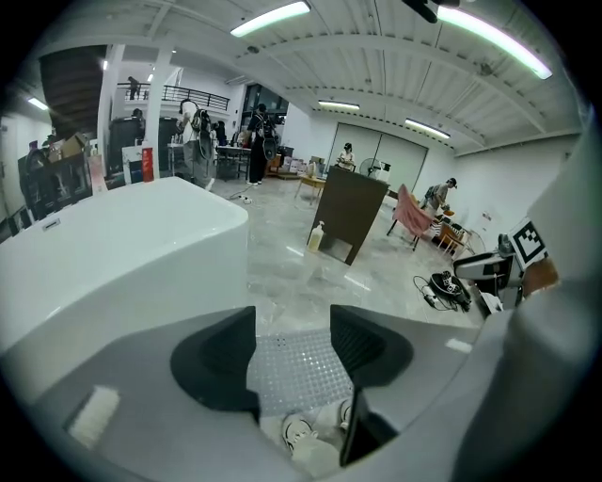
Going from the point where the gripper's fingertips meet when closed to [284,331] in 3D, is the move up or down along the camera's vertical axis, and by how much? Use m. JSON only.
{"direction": "down", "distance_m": 0.424}

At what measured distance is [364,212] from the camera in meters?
1.002

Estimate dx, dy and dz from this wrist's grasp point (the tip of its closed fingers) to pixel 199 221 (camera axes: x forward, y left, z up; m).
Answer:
(0.204, 0.245, 0.094)

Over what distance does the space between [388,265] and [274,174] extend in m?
4.182

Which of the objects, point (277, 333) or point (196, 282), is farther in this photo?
point (277, 333)

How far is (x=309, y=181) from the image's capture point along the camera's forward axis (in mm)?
2495

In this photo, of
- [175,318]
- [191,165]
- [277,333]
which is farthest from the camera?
[191,165]

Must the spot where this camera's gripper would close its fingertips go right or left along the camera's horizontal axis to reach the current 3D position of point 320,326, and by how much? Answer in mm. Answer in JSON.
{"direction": "right", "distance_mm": 131}

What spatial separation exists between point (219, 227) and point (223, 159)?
3.659 meters

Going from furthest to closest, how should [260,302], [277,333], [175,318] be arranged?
[260,302] → [277,333] → [175,318]

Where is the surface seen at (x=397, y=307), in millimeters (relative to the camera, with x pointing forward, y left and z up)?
(884, -785, -533)

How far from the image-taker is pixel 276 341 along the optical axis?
0.590 metres

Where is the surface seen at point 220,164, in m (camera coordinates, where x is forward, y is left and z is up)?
(2.993, 1.809, 1.798)

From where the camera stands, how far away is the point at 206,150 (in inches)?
70.00

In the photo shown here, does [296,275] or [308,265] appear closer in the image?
[296,275]

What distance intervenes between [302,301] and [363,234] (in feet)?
2.291

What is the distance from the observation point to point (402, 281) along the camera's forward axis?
1.169 metres

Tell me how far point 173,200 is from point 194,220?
0.193 metres

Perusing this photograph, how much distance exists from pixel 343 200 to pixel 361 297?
0.737m

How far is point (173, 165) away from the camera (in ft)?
5.468

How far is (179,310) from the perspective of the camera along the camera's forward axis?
0.257 m

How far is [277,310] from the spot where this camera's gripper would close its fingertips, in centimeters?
73.3

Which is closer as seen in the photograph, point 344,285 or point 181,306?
point 181,306

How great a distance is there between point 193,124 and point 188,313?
7.909 feet

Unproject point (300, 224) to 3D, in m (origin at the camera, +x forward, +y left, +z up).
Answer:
(1.755, -0.068, 0.169)

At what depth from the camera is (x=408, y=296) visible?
100.2 cm

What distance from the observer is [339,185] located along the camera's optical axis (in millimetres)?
1026
